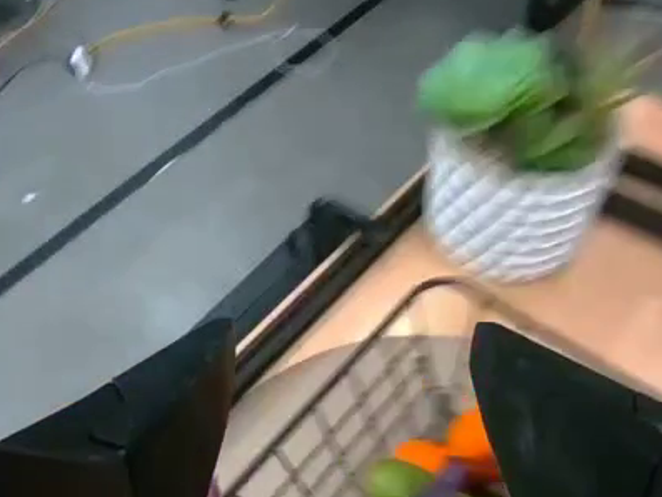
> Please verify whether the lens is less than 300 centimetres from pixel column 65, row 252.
yep
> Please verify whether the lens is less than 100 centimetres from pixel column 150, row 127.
nope
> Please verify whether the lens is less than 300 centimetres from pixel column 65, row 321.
yep
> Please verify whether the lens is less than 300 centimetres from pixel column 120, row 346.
yep
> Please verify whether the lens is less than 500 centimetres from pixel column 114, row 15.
yep
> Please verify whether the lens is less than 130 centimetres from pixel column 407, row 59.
nope
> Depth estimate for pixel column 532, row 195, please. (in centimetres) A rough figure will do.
35 centimetres
